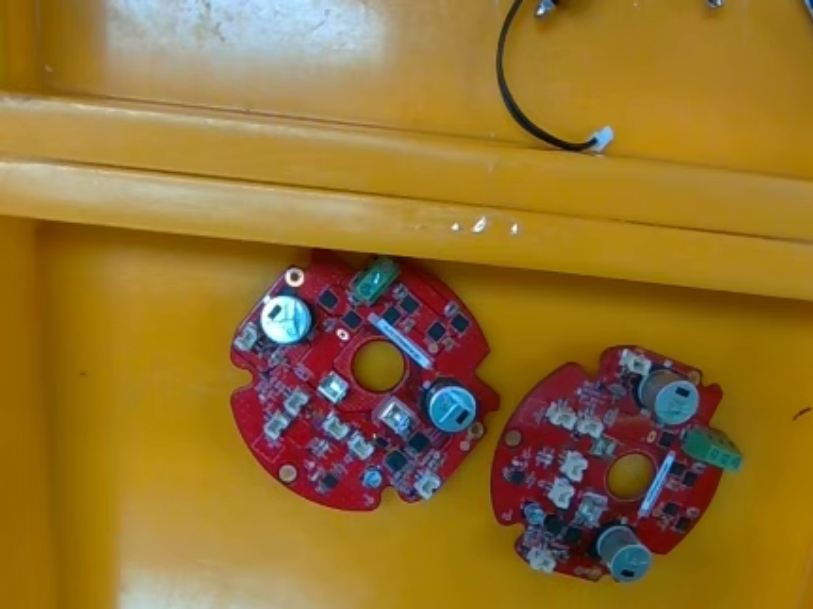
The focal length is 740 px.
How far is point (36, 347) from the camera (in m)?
0.261
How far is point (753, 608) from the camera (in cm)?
30.2
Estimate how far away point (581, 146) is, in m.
0.248
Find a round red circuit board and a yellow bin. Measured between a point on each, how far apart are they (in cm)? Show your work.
Round red circuit board: at (302, 408), depth ≈ 26.0 cm
Yellow bin: at (193, 61), depth ≈ 24.2 cm
Offset across the image ≈ 11.9 cm
Depth offset = 26.0 − 24.2 = 1.8 cm
Total distance = √(offset across the image² + depth offset²) = √(11.9² + 1.8²) = 12.0 cm
